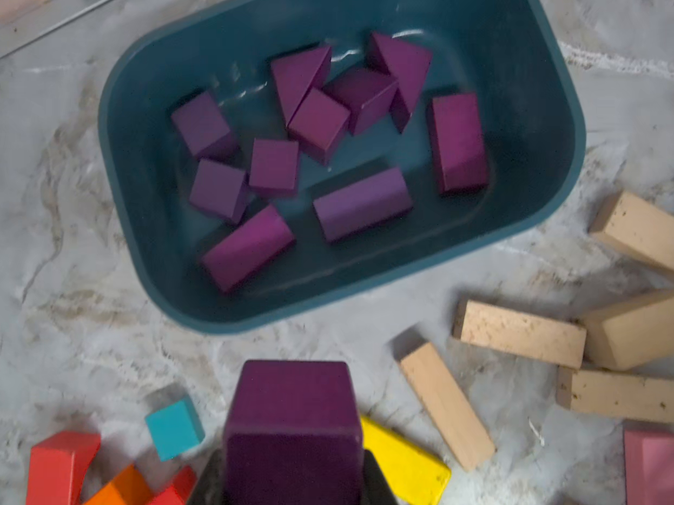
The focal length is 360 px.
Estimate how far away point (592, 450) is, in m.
0.23
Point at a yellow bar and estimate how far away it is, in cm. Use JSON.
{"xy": [417, 473], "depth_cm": 22.4}
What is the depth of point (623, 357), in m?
0.21
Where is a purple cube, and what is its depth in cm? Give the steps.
Location: (294, 424)
Opposite edges: (225, 452), (362, 455)
Apparent span = sqrt((362 - 225)^2 + (455 - 452)^2) = 137 px
Actual span ≈ 2.9 cm
Depth = focal length * actual span / apparent span = 360 * 2.9 / 137 = 7.6 cm
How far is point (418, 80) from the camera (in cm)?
22.4
